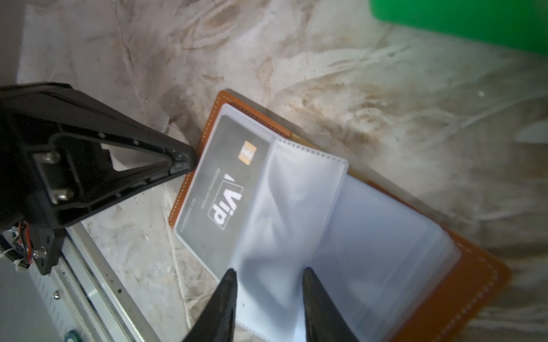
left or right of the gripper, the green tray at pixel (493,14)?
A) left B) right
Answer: B
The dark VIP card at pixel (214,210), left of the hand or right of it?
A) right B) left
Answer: B
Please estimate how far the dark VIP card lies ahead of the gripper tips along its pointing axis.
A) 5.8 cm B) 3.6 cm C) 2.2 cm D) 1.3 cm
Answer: B
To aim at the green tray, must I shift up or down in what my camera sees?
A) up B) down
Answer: A
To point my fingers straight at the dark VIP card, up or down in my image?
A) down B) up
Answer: B
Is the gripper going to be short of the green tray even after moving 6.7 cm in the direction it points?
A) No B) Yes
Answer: A
